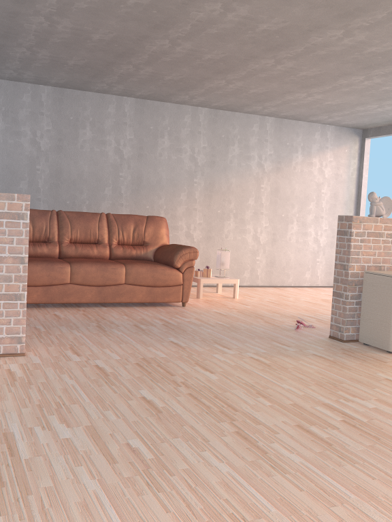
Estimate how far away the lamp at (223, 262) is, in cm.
757.7
